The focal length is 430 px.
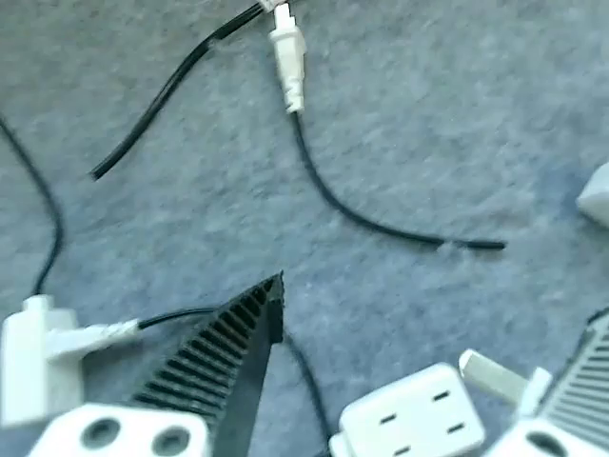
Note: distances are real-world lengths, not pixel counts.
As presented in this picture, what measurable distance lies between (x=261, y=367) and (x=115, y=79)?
231 millimetres

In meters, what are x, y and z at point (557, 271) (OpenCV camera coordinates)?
(0.105, 0.017, 0.179)

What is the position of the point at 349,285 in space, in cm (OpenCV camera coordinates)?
(2.2, 2.5, 20.1)

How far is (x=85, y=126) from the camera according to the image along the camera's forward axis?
268 mm

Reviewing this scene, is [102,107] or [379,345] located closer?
[379,345]

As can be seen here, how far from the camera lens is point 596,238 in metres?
0.178

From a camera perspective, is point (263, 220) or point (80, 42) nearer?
point (263, 220)

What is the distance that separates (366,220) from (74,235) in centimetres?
16.8

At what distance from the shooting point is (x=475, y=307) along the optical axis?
184 millimetres

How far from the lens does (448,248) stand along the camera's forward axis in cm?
19.3

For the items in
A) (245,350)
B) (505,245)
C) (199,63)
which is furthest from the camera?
(199,63)

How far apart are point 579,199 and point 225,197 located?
0.166m

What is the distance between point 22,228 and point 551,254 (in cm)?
28.5

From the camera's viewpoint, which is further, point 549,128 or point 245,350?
point 549,128

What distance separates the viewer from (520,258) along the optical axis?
184 mm

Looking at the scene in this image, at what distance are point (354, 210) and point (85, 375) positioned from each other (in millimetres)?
163

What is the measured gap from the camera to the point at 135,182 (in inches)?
9.73

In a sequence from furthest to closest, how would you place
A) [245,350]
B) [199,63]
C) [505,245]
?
[199,63] → [505,245] → [245,350]

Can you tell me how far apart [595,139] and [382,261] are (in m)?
0.106

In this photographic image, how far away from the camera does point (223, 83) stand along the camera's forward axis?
249 millimetres

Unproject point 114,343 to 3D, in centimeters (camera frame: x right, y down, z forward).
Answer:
(-9.8, 5.8, 22.5)

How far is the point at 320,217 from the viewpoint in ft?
0.698

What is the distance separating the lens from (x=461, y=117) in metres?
0.206
